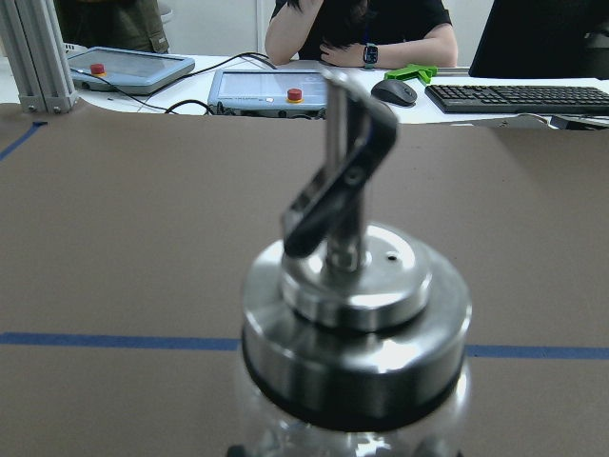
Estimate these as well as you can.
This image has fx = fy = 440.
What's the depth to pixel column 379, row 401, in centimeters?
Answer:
~14.6 centimetres
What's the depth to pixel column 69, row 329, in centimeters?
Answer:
~30.3 centimetres
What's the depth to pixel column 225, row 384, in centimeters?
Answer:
~27.5 centimetres
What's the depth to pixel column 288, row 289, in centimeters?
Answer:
~16.0 centimetres
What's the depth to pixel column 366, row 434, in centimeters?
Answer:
~15.1 centimetres
